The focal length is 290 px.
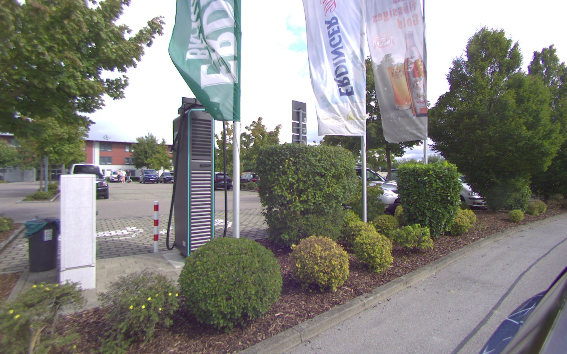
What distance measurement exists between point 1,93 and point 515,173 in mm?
13474

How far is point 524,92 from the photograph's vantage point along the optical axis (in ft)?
27.9

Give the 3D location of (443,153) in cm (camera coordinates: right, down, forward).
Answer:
(591, -69, 1055)

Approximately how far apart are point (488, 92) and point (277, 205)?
7981mm

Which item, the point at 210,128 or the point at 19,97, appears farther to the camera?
the point at 19,97

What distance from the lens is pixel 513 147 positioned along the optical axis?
28.2 feet

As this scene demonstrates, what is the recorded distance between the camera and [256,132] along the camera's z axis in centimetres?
2162

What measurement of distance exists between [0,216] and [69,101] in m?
2.80

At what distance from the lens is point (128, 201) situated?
44.4 feet

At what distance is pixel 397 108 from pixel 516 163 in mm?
4150

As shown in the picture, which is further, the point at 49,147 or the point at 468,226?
the point at 49,147

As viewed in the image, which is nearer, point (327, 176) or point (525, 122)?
point (327, 176)

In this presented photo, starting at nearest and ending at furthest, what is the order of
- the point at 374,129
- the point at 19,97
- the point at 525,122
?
the point at 19,97, the point at 525,122, the point at 374,129

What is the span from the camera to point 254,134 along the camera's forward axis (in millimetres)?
21653

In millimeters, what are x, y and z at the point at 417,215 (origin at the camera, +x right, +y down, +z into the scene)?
(2800, 816, 5947)

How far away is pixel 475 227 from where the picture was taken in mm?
7024

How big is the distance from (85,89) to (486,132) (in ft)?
34.5

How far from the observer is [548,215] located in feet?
32.8

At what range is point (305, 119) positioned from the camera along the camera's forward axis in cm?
618

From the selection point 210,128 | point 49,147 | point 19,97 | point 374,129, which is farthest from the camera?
point 49,147

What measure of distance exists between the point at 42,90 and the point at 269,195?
6.33m

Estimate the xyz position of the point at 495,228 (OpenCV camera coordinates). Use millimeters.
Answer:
(5466, 1332, 7440)

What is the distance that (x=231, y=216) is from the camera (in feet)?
31.3
